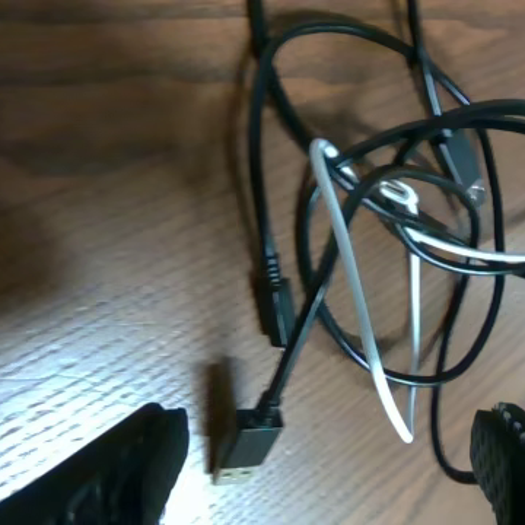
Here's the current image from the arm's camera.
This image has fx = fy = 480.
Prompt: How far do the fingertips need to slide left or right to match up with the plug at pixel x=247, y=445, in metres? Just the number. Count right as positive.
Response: -0.026

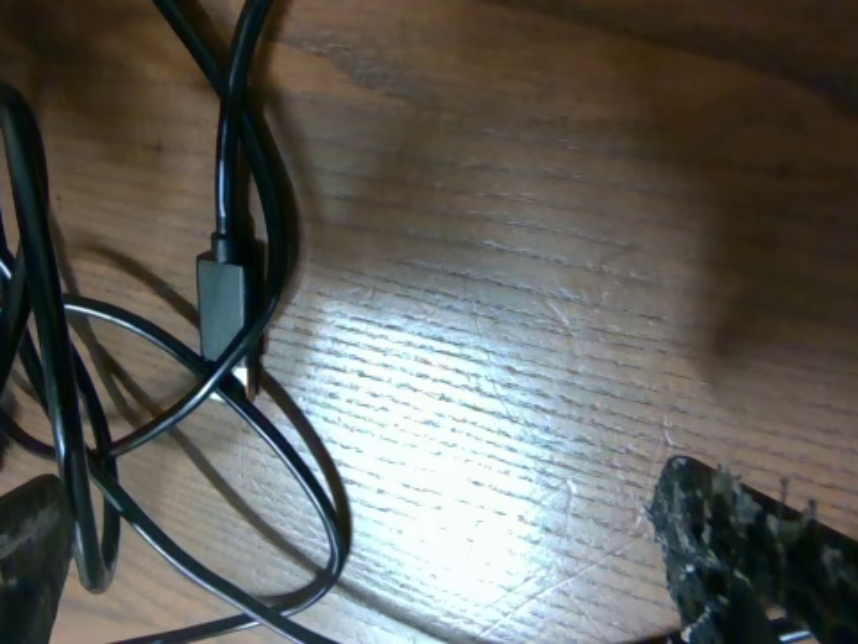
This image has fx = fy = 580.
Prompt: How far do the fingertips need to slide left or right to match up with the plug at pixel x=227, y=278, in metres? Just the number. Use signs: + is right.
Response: -0.028

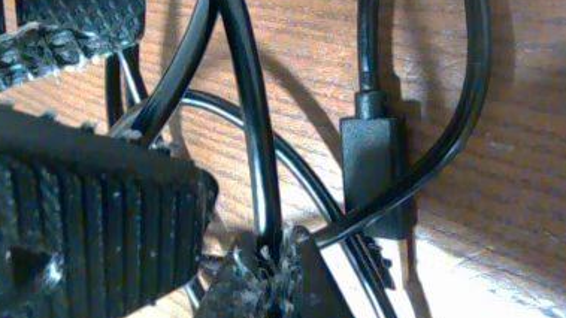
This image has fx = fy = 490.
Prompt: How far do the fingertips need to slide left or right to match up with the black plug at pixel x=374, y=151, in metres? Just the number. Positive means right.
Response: 0.024

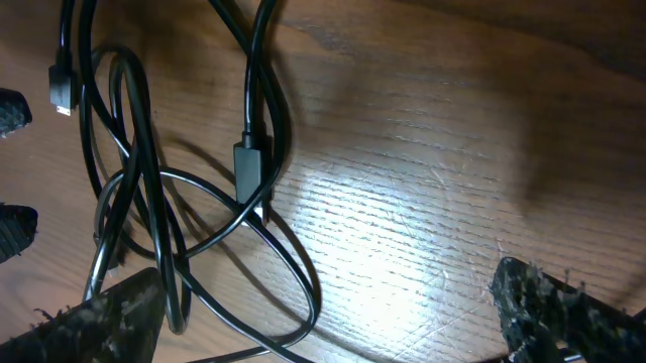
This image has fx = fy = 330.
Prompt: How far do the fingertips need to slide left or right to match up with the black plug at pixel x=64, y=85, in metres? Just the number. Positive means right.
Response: -0.128

